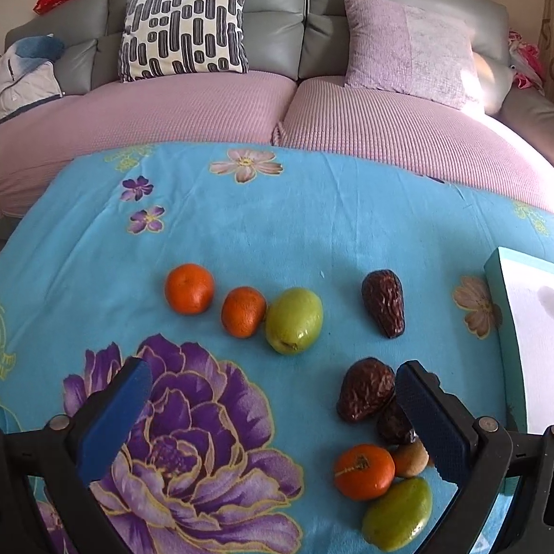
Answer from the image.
**Question:** If we keep only the pixel columns to the right of the green fruit at (294, 327)'s center, is the dark wrinkled date at (384, 303)'s center kept?
**Answer:** Yes

**Question:** If the arm must stay on the far side of the green fruit at (294, 327) from the dark wrinkled date at (384, 303), which side of the green fruit at (294, 327) should it be on, left or right?
**Answer:** Left

**Question:** Adding atmospheric haze in post, where far objects fade toward gray, which of the dark wrinkled date at (384, 303) or the small tan fruit at (409, 459) would keep more of its original color?
**Answer:** The small tan fruit

